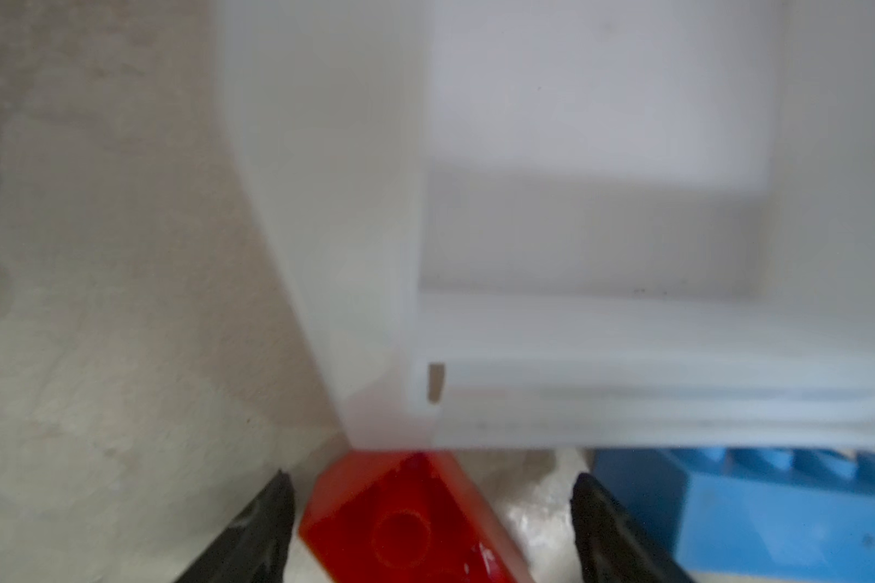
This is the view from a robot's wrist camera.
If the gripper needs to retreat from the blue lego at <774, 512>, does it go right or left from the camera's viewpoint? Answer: left
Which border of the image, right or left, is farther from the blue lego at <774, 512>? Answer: left
